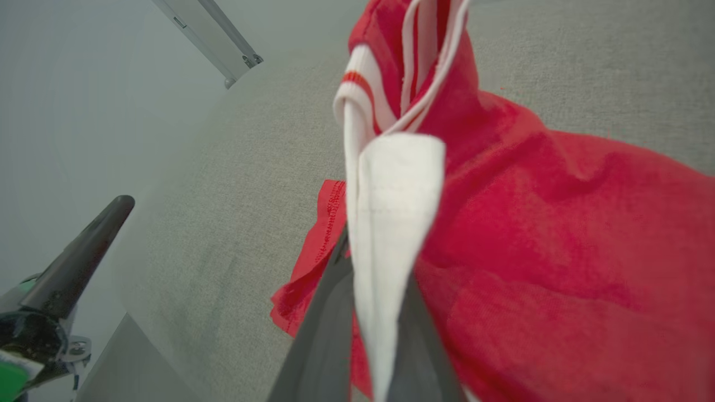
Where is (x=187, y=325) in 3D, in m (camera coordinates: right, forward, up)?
(-0.166, 0.266, -0.124)

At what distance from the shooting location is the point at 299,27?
790mm

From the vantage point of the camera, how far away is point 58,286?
0.500 ft

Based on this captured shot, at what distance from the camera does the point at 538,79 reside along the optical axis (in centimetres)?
21.1

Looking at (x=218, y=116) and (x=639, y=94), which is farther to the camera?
(x=218, y=116)

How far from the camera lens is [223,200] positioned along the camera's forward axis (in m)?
0.32

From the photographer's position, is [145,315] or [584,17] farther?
[145,315]

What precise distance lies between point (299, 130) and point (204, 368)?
253 mm

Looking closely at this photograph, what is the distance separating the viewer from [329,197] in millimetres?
226

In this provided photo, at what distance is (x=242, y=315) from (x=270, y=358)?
0.05m

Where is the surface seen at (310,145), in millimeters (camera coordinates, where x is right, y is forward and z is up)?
(-50, 295, 58)

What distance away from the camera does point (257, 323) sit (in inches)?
8.77

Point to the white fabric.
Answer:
(391, 223)

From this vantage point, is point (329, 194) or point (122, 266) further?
point (122, 266)

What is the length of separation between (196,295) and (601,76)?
1.295 ft

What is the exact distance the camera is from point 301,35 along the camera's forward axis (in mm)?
814

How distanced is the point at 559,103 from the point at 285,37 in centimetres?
87.0

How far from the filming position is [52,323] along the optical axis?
149 millimetres
